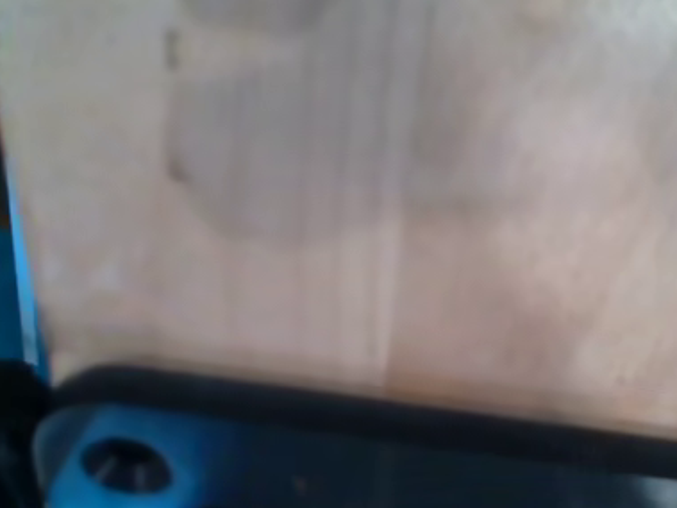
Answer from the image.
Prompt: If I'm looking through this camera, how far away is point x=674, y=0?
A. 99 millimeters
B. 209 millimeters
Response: A

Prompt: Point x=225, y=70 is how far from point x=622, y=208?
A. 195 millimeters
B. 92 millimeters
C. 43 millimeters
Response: C

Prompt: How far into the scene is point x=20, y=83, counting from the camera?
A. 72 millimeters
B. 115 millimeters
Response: B

